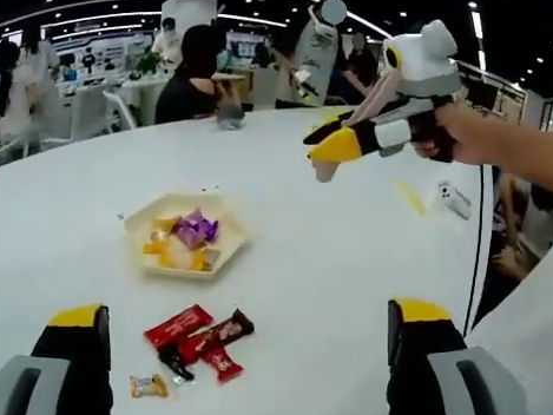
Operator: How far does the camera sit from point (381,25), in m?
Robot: 4.188
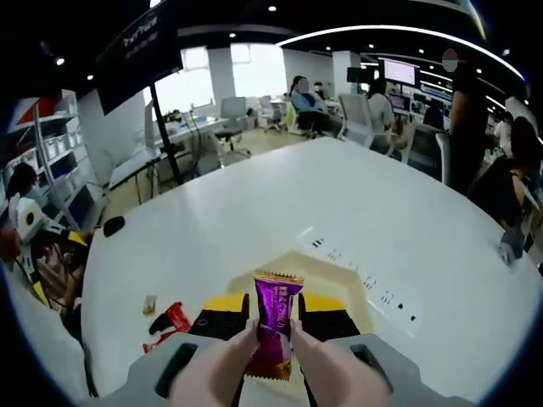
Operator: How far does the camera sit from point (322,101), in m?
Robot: 2.331
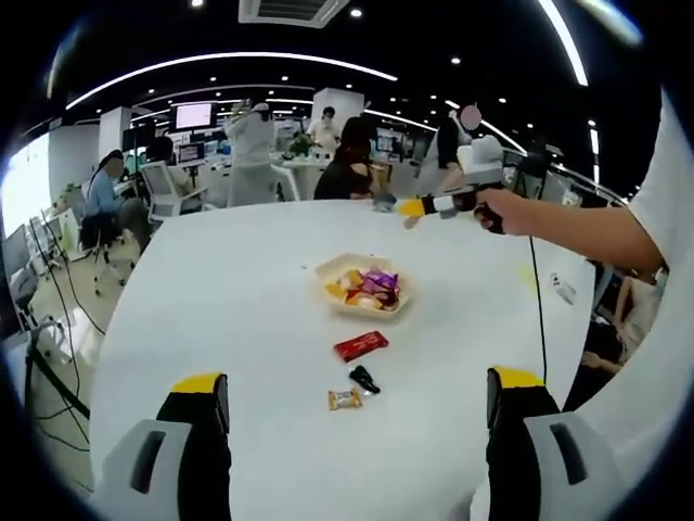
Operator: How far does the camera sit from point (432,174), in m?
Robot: 1.431
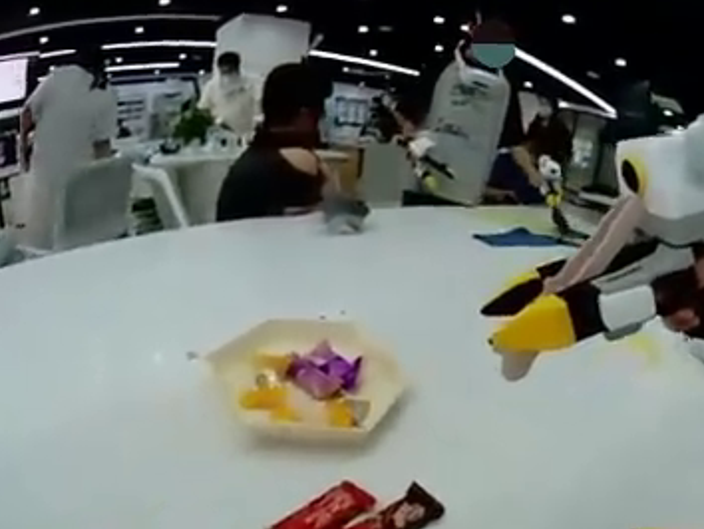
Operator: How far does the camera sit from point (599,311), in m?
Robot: 0.202
